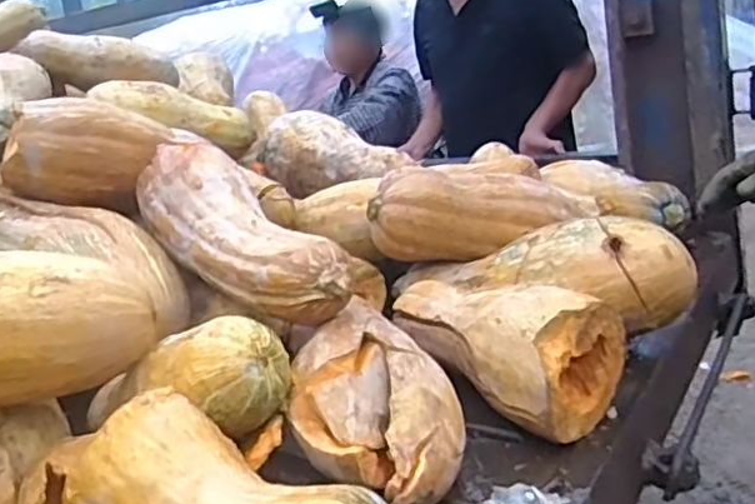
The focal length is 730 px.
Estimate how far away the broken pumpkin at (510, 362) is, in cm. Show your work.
Opposite edges: (408, 286), (605, 416)
Real size ≈ 23.8 cm
Size in pixels = √((605 - 408)² + (416 - 286)²) = 236 px
Distance from the camera = focal length · real size / size in pixels = 730 · 23.8 / 236 = 73.6 cm
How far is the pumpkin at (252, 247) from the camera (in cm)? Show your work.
Opposite edges: (149, 164), (335, 316)
Real size ≈ 26.0 cm
Size in pixels = √((335 - 149)² + (316 - 164)²) = 240 px
Distance from the camera = focal length · real size / size in pixels = 730 · 26.0 / 240 = 79.1 cm
